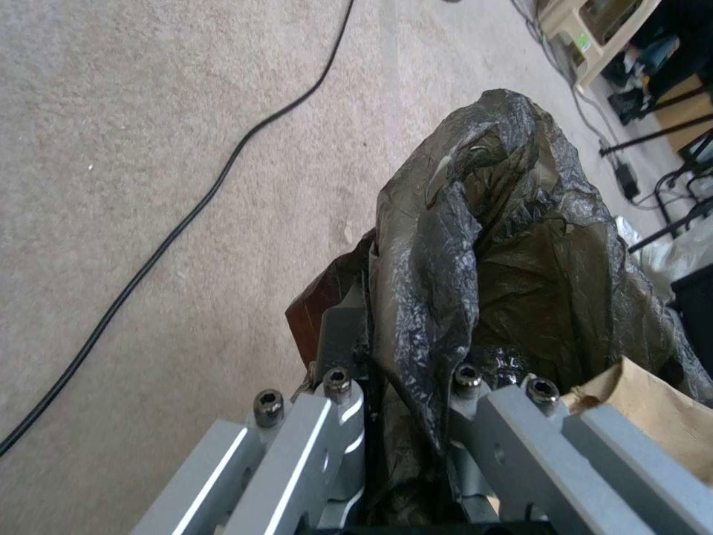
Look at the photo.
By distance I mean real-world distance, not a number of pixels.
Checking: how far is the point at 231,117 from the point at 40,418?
about 32.6 cm

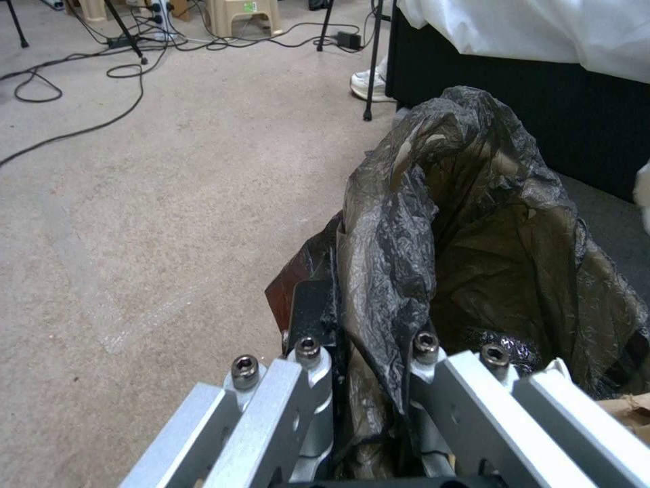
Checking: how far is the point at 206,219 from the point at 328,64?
about 98.1 cm

